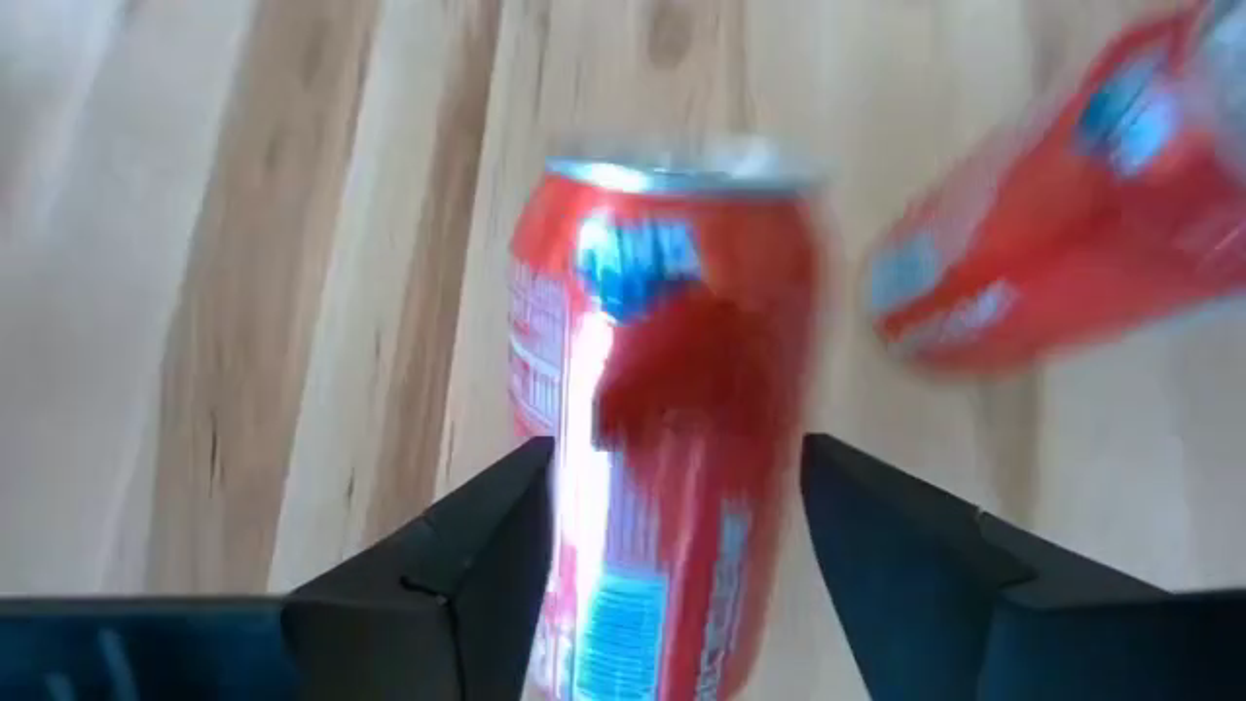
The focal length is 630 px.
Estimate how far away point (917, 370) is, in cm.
22.3
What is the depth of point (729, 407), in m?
0.102
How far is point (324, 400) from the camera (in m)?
0.197
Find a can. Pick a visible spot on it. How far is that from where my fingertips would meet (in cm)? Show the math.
Where the fingertips would meet: pixel (685, 466), depth ~ 11.0 cm
Can: pixel (1071, 240), depth ~ 13.7 cm
Forward = object depth - fingertip depth = 13.7 - 11.0 = 2.7 cm
Right of the fingertips ~ 8.7 cm
Down from the fingertips ~ -4.4 cm
Straight-line distance = sqrt(forward**2 + right**2 + down**2) = sqrt(2.7**2 + 8.7**2 + (-4.4)**2) = 10.1 cm
